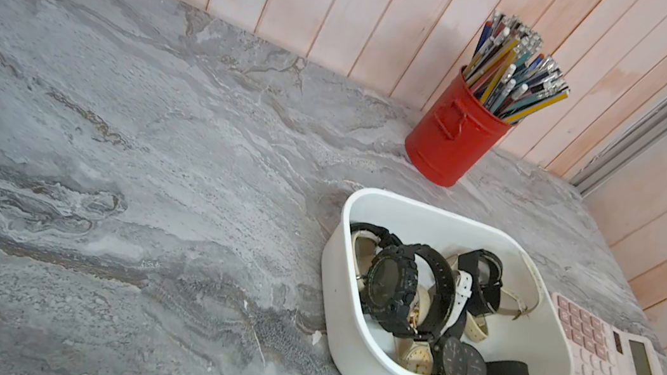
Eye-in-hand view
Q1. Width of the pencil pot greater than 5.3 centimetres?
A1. yes

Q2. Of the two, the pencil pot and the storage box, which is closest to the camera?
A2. the storage box

